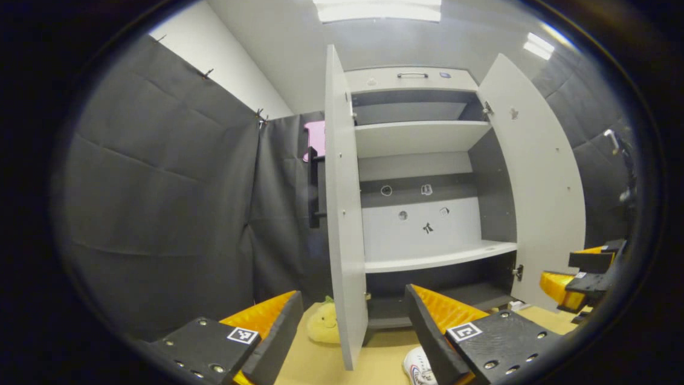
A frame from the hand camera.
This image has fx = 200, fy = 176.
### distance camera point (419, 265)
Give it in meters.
roughly 0.390 m

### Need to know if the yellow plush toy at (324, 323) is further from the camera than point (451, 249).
no

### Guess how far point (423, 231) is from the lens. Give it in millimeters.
roughly 648 mm

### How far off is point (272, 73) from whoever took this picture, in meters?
roughly 2.240 m

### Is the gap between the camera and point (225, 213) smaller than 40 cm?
no

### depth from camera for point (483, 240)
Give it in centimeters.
roughly 55.7 cm

